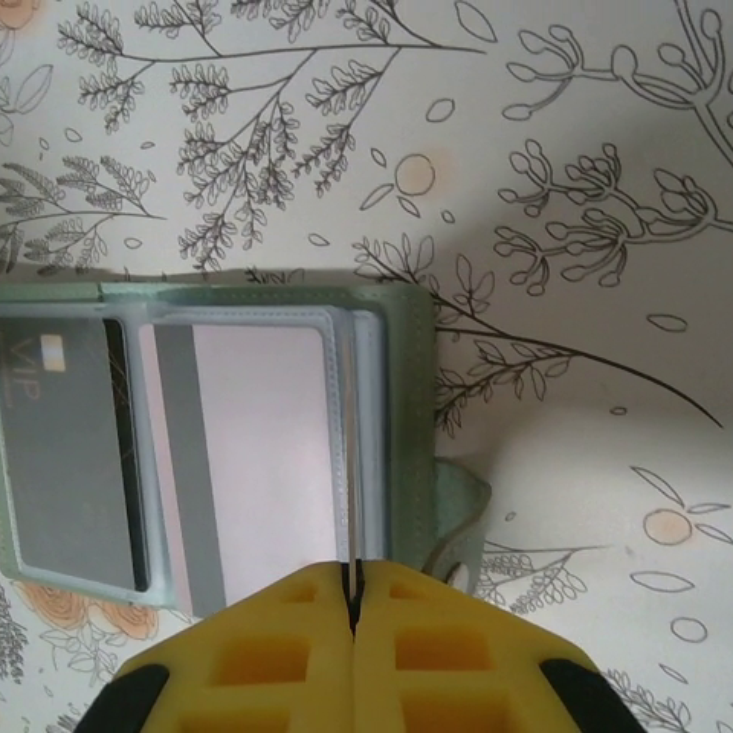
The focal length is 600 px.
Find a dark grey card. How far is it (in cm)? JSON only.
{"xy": [60, 367], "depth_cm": 17.9}
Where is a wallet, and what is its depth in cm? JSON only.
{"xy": [162, 423], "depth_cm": 16.0}
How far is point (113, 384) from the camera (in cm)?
17.3
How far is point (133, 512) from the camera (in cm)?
17.9
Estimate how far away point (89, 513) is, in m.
0.186
